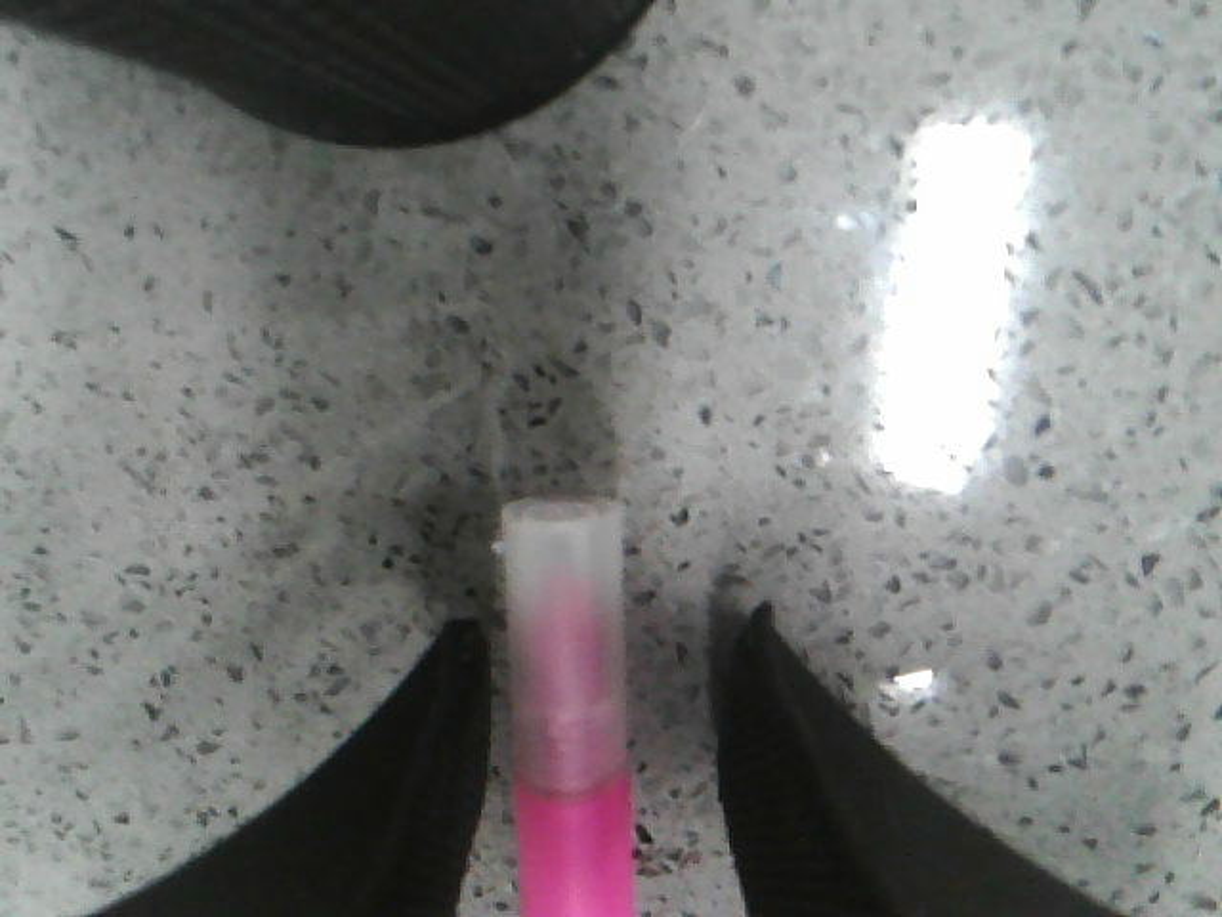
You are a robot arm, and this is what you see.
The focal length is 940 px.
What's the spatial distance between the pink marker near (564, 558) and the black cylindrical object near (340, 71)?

Approximately 59 mm

